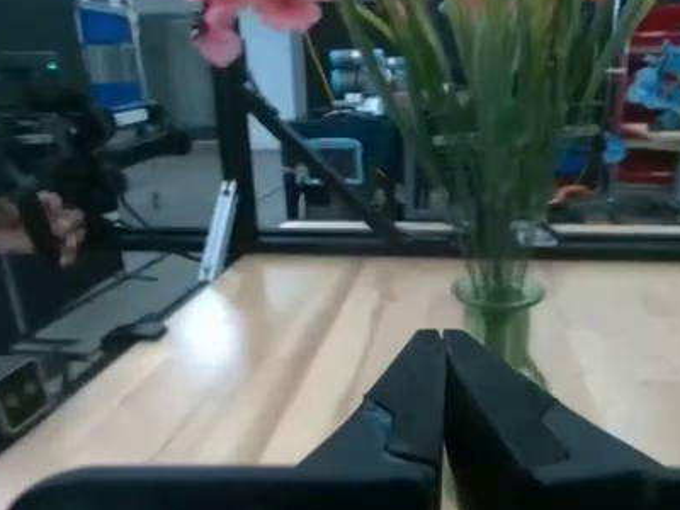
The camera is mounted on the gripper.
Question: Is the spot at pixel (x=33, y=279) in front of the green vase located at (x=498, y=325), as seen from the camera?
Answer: no

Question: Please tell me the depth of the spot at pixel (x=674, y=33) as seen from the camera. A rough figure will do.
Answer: roughly 360 cm

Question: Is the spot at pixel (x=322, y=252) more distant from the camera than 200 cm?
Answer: no

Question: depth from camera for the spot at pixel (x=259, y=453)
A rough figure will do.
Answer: roughly 39 cm

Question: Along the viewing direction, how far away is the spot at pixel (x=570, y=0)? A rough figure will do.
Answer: roughly 22 cm

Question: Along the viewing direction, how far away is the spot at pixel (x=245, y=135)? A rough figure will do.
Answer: roughly 77 cm

